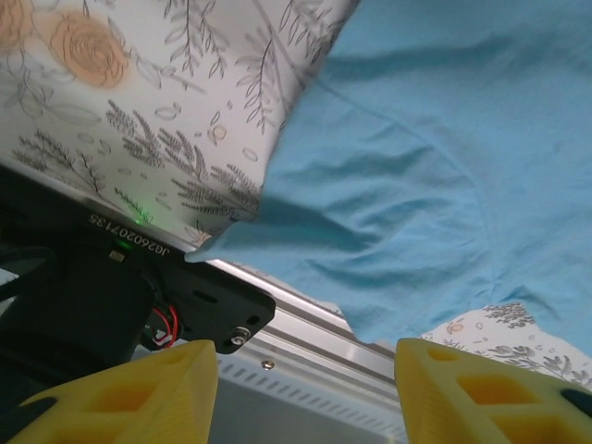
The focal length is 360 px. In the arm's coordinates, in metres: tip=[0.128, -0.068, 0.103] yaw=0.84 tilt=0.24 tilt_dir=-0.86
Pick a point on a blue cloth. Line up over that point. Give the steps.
Blue cloth: at (428, 187)
Spot straight below the gripper: (309, 167)
Error right in the picture ≈ 0.058 m
Error up in the picture ≈ -0.010 m
Picture right, in the arm's axes = (cos(yaw), sin(yaw)) = (cos(0.84), sin(0.84)) = (0.667, 0.745)
Picture up, in the arm's axes = (-sin(yaw), cos(yaw)) = (-0.745, 0.667)
Move = error right × picture right + error up × picture up = 0.058 × (0.667, 0.745) + (-0.010) × (-0.745, 0.667) = (0.046, 0.037) m
Goal = tip + move = (0.128, -0.068) + (0.046, 0.037) = (0.174, -0.031) m
Distance to move = √(0.046² + 0.037²) = 0.059 m
Lined up already (within 0.02 m)? 0.059 ≥ 0.02, so no
